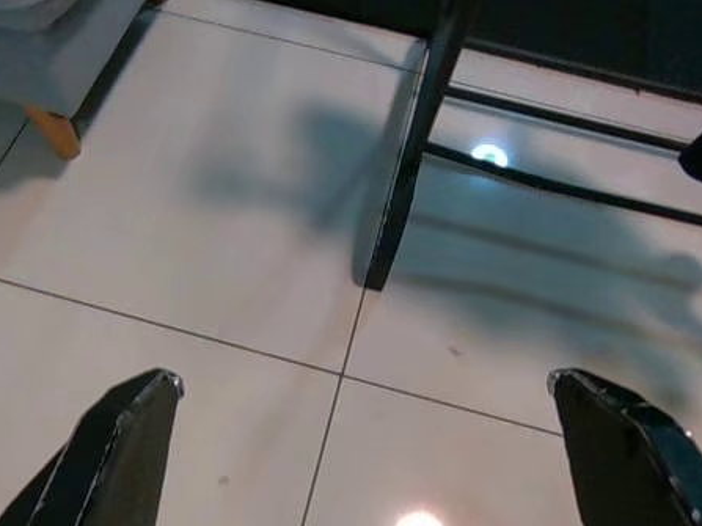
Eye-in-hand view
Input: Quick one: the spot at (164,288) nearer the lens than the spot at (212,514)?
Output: no
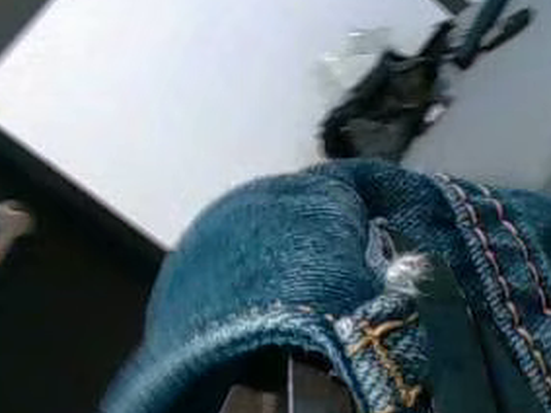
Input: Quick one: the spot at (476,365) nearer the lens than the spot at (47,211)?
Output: yes
